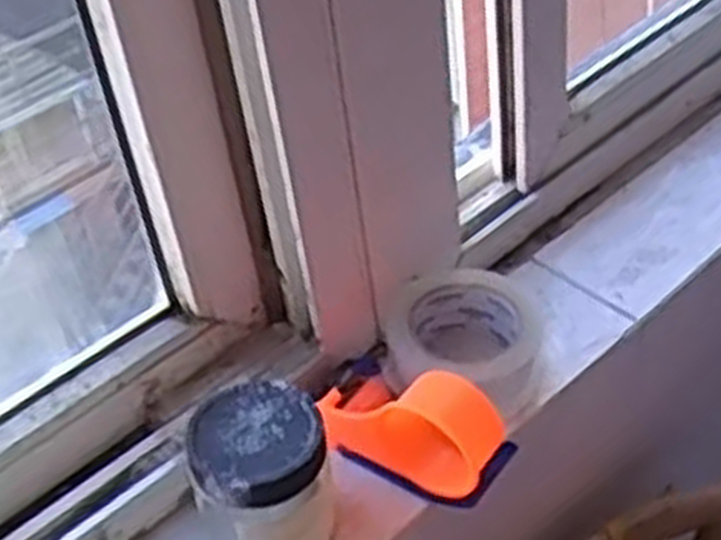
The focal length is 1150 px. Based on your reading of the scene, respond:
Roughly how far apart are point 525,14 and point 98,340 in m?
0.387

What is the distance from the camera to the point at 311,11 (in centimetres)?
69.4

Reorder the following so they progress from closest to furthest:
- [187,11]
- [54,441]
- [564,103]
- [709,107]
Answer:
[187,11], [54,441], [564,103], [709,107]

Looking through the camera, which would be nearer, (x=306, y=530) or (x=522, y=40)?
(x=306, y=530)

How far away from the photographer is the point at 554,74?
2.986 feet

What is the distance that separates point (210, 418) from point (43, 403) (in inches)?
5.05

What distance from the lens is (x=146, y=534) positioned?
2.547 feet

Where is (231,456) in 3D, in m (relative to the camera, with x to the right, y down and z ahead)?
(-0.076, 0.111, 0.687)

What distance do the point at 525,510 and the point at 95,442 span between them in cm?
44.4

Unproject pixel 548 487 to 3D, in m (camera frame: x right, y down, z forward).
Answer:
(0.179, 0.207, 1.078)

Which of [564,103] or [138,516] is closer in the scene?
[138,516]

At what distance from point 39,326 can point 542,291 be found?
39.5cm

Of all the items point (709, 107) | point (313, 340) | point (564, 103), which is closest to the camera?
point (313, 340)

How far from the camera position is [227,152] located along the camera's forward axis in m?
0.771

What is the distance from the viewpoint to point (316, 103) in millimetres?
735

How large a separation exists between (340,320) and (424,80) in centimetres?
17.9

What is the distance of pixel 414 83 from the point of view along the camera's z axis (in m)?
0.784

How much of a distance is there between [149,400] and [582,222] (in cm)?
40.8

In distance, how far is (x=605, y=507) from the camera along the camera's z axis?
3.654ft

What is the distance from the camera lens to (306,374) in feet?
2.715

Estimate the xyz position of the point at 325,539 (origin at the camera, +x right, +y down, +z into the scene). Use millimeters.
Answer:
(-23, 176, 751)

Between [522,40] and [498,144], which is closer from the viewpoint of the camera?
[522,40]

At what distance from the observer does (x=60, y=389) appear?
77.1 centimetres
